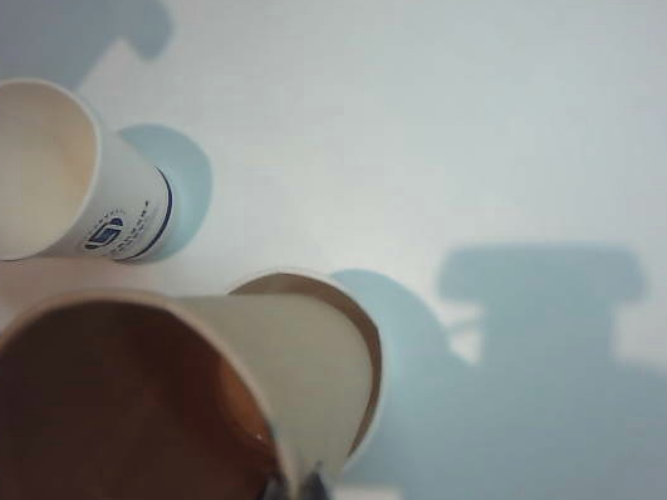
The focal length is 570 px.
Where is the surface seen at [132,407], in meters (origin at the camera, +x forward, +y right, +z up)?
(0.152, -0.053, -0.042)

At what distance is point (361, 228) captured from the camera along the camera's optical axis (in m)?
0.286

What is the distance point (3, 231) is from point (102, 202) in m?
0.058

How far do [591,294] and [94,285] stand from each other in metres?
0.252

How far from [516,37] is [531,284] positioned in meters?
0.123

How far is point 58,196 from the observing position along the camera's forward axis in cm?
27.8

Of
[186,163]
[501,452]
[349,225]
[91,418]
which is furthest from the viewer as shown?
[186,163]

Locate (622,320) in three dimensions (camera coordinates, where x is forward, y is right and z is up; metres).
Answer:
(0.255, 0.130, -0.032)

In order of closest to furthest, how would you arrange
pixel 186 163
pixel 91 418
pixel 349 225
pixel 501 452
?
pixel 91 418 < pixel 501 452 < pixel 349 225 < pixel 186 163

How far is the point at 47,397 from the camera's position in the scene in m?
0.128

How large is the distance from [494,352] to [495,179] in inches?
3.27

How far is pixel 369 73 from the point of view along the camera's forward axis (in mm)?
296

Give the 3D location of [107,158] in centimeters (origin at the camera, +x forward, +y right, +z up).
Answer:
(22.7, -8.8, 3.5)

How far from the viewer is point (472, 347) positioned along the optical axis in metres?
0.267

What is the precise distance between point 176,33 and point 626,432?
0.304 m

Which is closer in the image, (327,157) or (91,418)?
(91,418)

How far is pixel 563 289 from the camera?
0.858 ft

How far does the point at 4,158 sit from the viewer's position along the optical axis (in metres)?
0.256

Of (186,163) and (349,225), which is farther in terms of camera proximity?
(186,163)

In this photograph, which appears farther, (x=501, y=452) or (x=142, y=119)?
(x=142, y=119)

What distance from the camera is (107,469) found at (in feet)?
0.460

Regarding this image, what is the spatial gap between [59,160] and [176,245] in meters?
0.069

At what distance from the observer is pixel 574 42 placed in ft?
0.905
